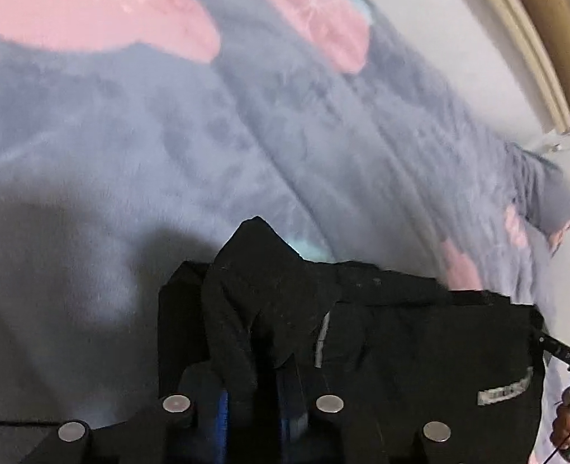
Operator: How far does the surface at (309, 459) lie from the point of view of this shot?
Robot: The depth is 68 millimeters.
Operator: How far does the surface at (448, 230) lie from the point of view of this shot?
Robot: The depth is 460 millimeters.
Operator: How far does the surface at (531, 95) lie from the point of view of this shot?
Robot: The depth is 706 millimeters.
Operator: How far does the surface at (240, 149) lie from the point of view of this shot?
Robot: The depth is 249 millimeters.
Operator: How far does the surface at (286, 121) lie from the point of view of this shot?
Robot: The depth is 298 millimeters.
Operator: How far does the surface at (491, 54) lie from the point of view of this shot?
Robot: The depth is 624 millimeters.
